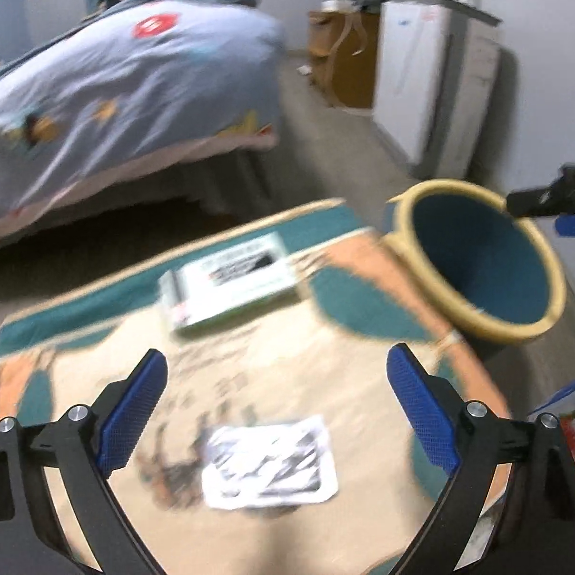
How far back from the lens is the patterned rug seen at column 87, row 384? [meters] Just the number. 0.232
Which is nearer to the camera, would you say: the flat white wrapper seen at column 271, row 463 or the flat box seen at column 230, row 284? flat white wrapper
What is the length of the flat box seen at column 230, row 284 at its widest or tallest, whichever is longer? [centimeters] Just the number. 13.6
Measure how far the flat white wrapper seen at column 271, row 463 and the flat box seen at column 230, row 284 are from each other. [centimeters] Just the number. 16.7
